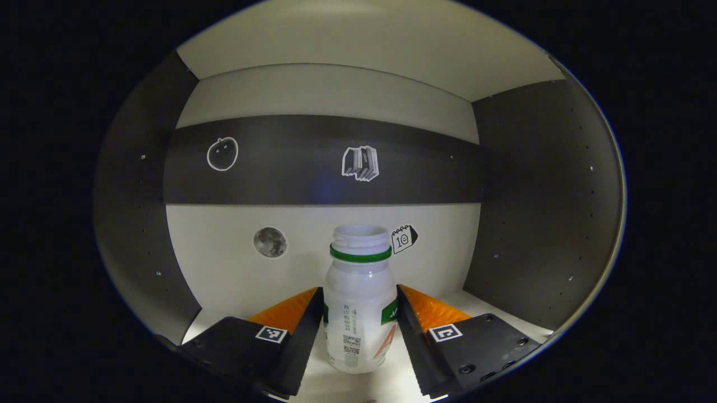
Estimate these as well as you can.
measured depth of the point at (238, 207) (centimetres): 17.0
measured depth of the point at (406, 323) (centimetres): 8.7
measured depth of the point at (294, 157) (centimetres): 17.9
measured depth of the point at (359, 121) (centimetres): 19.0
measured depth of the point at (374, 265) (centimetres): 9.4
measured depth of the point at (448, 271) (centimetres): 26.5
